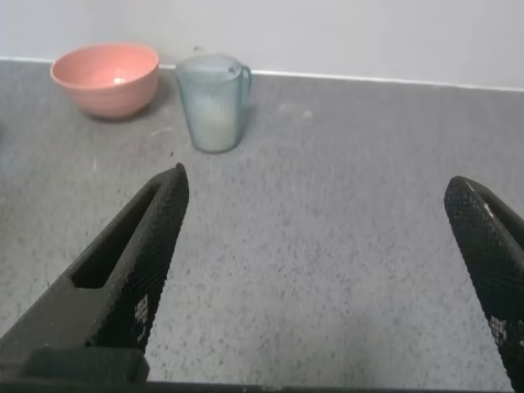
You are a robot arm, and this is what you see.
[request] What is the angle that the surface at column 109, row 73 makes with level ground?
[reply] 54 degrees.
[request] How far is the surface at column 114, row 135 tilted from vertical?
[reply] 90 degrees.
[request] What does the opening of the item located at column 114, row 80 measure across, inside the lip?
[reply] 13.6 cm.
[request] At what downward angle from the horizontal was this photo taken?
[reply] 45 degrees.
